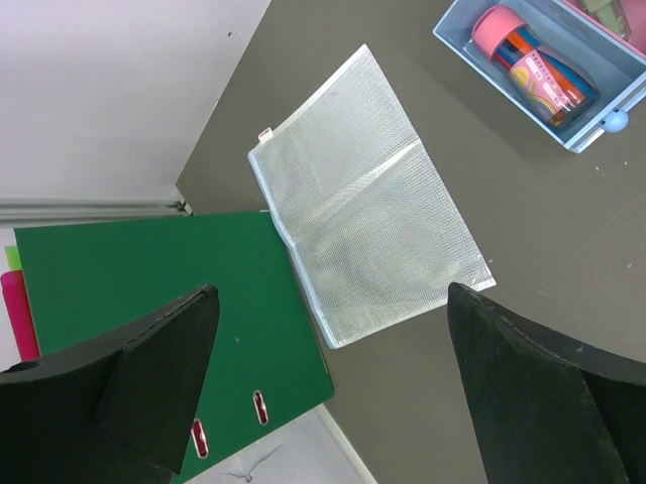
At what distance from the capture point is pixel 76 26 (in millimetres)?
449

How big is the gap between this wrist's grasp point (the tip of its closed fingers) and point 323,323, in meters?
0.417

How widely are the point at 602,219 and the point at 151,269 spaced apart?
1.514 ft

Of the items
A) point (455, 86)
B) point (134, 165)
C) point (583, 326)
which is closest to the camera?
point (583, 326)

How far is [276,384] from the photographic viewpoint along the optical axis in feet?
1.618

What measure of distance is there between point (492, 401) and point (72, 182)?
0.670m

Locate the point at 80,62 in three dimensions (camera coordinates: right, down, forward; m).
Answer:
(-0.305, -0.222, 0.479)

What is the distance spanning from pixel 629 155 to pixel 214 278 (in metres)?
0.450

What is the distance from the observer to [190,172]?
709mm

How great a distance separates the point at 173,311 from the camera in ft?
0.373

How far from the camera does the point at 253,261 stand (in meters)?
0.536

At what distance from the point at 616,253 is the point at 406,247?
20.9 cm

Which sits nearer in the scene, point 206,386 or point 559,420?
point 559,420

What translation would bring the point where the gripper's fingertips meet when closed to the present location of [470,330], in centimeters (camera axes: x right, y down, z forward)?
(4.4, 0.8, -2.7)

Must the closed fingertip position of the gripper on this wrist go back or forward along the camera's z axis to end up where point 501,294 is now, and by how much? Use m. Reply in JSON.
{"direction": "forward", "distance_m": 0.270}

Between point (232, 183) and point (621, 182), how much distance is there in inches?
20.30

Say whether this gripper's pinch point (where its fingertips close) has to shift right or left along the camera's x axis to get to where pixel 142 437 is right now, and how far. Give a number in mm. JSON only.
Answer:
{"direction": "left", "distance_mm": 45}

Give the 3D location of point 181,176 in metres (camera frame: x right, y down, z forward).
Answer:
(-0.271, -0.121, 0.726)

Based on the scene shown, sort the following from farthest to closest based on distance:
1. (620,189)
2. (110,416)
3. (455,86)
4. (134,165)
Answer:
(134,165) > (455,86) > (620,189) > (110,416)

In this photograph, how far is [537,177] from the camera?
391 mm

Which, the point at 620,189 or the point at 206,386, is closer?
the point at 620,189

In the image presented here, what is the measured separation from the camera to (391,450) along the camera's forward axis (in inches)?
20.24

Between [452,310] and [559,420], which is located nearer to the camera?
[559,420]

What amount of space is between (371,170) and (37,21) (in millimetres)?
406

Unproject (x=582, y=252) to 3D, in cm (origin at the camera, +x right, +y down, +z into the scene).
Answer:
(24.4, 0.9, 37.3)

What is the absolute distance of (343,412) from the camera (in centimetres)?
55.4

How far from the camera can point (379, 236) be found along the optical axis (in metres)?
0.499
